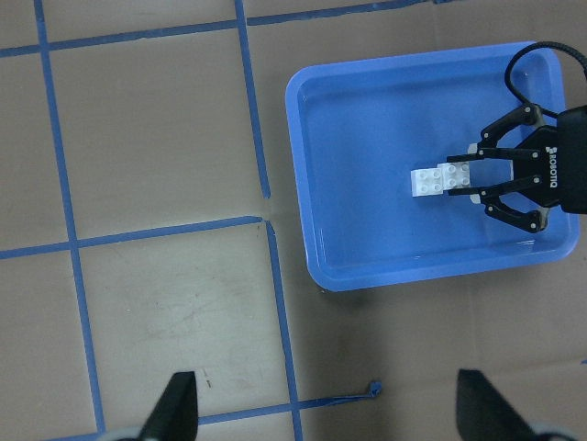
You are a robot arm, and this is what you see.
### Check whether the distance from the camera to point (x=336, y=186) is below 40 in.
yes

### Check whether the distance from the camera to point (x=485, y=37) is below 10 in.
no

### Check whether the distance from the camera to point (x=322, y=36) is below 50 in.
yes

